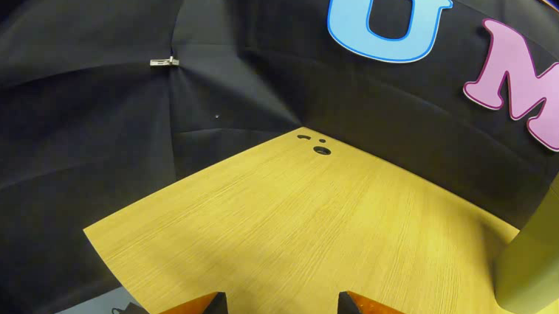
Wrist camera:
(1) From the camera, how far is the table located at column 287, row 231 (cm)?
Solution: 37.7 cm
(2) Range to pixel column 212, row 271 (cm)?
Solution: 27.2 cm
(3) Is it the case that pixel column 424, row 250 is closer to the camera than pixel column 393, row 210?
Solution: yep
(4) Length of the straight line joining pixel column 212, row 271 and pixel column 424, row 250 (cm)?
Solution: 40.0 cm
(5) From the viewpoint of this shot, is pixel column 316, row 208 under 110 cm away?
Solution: yep
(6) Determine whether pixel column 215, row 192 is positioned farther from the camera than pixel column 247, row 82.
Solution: nope
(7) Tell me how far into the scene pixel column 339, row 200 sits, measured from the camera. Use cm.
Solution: 48.7 cm
